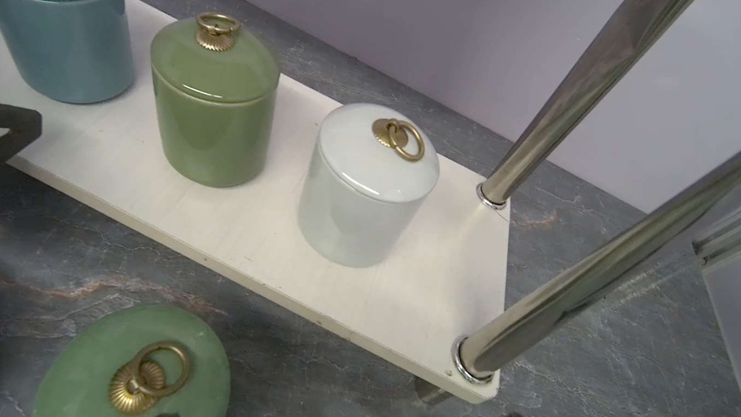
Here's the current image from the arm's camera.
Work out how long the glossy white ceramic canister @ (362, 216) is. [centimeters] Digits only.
9.7
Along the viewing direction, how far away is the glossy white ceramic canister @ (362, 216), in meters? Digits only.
0.211
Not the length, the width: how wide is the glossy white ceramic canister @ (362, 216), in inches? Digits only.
2.7
